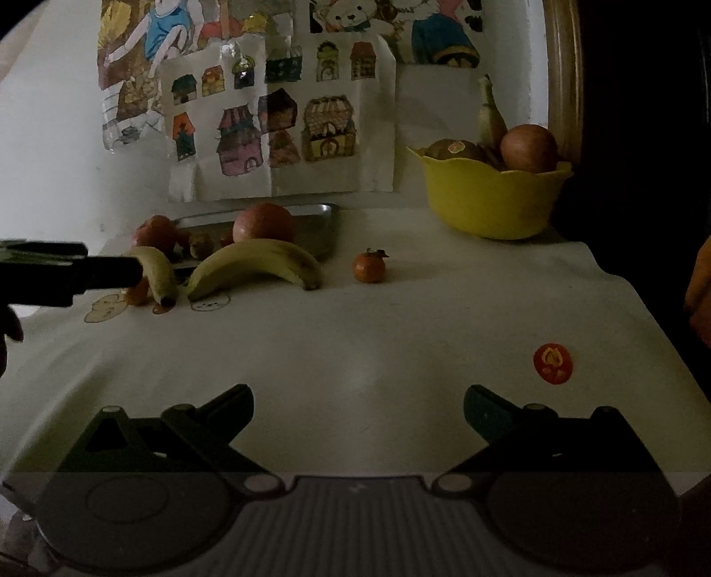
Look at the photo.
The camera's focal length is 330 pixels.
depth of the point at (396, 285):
30.1 cm
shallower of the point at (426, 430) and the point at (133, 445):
The point at (133, 445)
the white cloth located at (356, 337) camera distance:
24.0 cm
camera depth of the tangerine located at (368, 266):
29.6 cm
